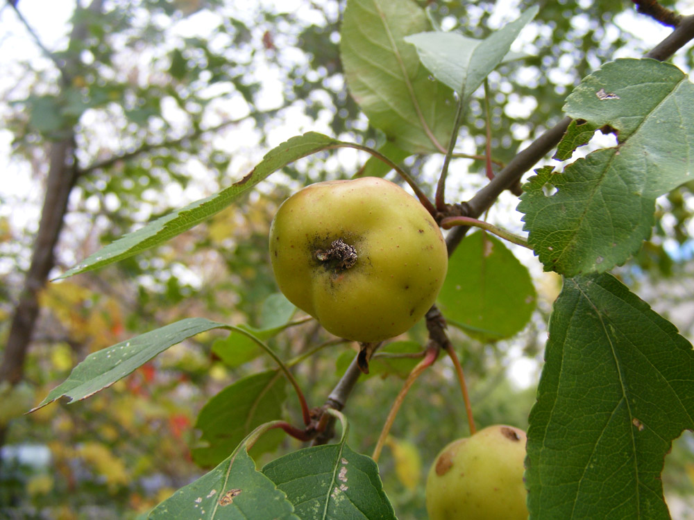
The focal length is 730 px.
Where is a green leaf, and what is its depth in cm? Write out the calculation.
Pixel: (205, 204)
Edge pixels: (60, 277), (326, 136)
Span in the image = √((326 − 60)² + (277 − 136)²) = 301 px
True span ≈ 7.3 cm
Distance from the camera = focal length × true span ÷ span in the image = 730 × 7.3 ÷ 301 = 17.7 cm
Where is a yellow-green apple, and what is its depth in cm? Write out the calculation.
Pixel: (359, 257)
Edge pixels: (274, 218), (436, 293)
Span in the image = √((436 − 274)² + (293 − 218)²) = 179 px
True span ≈ 4.3 cm
Distance from the camera = focal length × true span ÷ span in the image = 730 × 4.3 ÷ 179 = 17.5 cm
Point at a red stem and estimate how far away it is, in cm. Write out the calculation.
Pixel: (462, 387)
Edge pixels: (450, 343), (474, 434)
Span in the image = √((474 − 450)² + (434 − 343)²) = 94 px
True span ≈ 2.9 cm
Distance from the camera = focal length × true span ÷ span in the image = 730 × 2.9 ÷ 94 = 22.5 cm
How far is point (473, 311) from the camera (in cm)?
27.2
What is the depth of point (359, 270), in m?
0.172
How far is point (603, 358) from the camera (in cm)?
17.2
